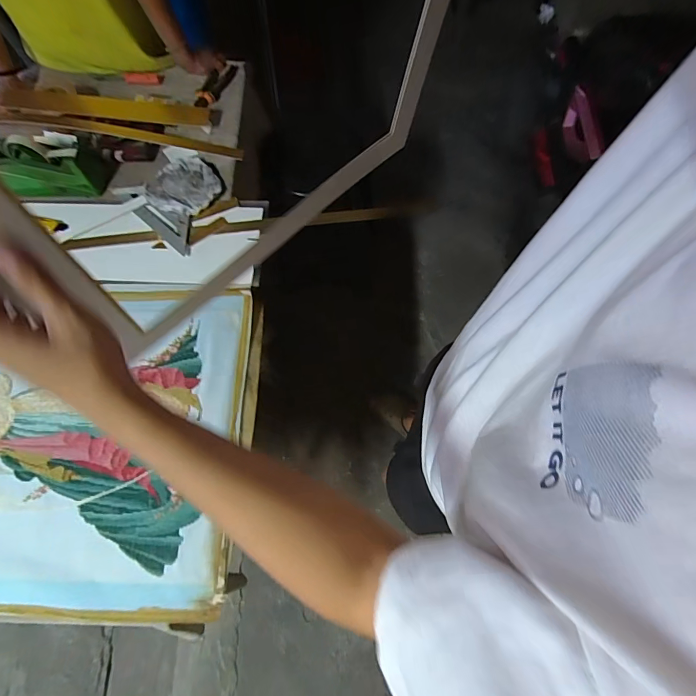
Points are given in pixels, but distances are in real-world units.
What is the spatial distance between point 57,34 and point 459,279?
4.608 ft

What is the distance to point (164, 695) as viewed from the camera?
117.5 cm

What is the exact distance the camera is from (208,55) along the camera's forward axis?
3.097 ft

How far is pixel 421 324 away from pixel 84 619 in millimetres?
1316

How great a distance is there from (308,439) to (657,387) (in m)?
1.393

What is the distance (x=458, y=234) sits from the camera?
157.6 centimetres

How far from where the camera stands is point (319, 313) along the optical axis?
5.088ft

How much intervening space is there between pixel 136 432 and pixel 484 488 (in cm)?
25.6

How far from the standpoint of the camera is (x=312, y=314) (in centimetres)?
154.3

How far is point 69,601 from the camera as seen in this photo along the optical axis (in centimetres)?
61.9

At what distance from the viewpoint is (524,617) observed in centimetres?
17.8

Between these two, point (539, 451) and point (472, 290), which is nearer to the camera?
point (539, 451)

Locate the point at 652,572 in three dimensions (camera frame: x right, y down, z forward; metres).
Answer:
(0.120, 0.088, 0.153)

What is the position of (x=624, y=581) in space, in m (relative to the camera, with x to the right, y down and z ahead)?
(0.115, 0.097, 0.162)

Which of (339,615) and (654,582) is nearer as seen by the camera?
(654,582)

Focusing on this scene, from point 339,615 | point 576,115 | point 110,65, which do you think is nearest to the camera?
point 339,615

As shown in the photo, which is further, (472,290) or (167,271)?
(472,290)

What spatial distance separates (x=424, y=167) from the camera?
76.17 inches

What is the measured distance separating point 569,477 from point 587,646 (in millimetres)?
90

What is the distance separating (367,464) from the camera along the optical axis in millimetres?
1495

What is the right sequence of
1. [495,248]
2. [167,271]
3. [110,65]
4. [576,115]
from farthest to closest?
[495,248] > [576,115] > [110,65] > [167,271]

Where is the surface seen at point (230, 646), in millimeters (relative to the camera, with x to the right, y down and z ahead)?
(-355, 904, 1186)

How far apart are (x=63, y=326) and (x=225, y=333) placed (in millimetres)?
488
